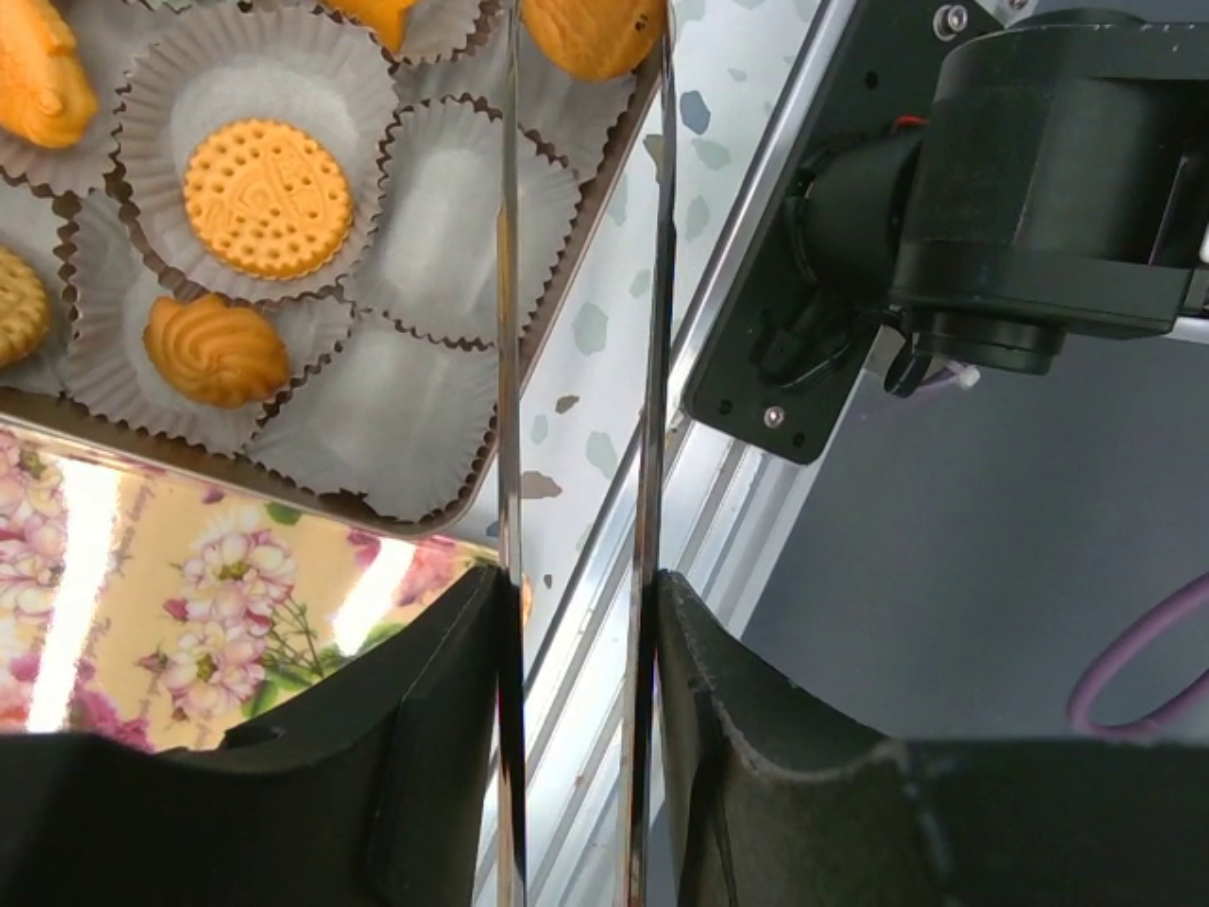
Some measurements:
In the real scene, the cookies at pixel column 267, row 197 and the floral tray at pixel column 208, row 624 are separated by 15 cm, point to point.
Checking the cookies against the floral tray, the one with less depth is the cookies.
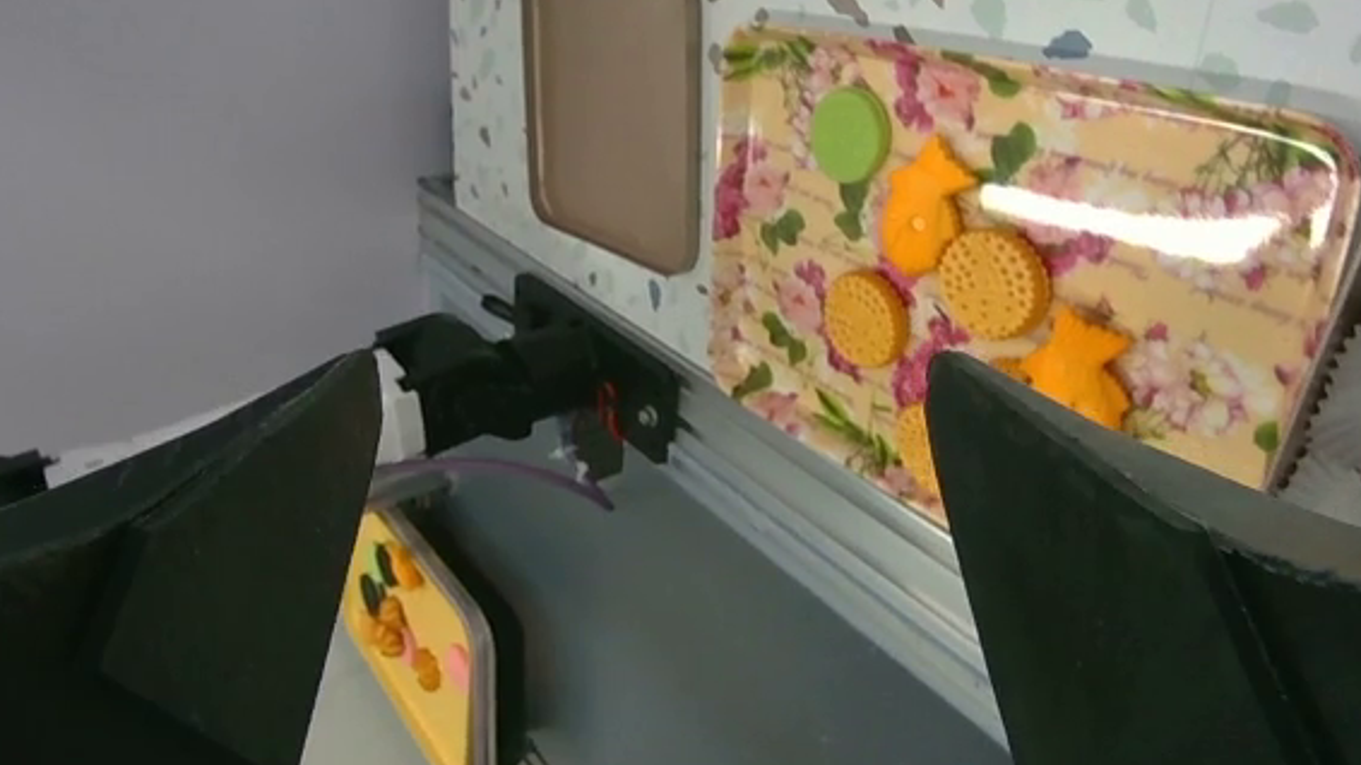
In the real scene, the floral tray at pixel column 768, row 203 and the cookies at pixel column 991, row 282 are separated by 15 cm, point to point.
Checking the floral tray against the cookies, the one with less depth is the cookies.
